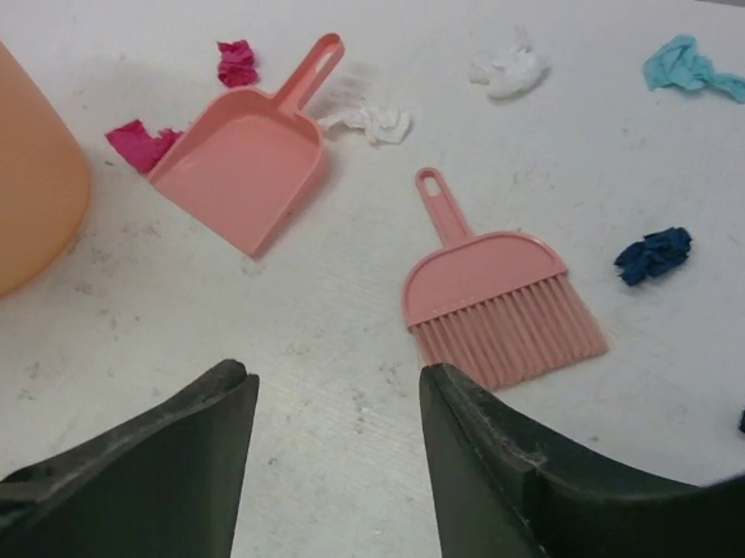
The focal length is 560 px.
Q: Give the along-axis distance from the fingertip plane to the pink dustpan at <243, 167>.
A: Looks like 339 millimeters.
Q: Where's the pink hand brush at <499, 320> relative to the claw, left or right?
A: The pink hand brush at <499, 320>? right.
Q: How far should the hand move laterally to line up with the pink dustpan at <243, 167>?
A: Roughly 90 millimeters left for the pink dustpan at <243, 167>.
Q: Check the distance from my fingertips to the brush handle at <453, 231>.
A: The fingertips are 308 millimeters from the brush handle at <453, 231>.
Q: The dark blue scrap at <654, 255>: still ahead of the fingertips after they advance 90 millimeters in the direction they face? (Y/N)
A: Y
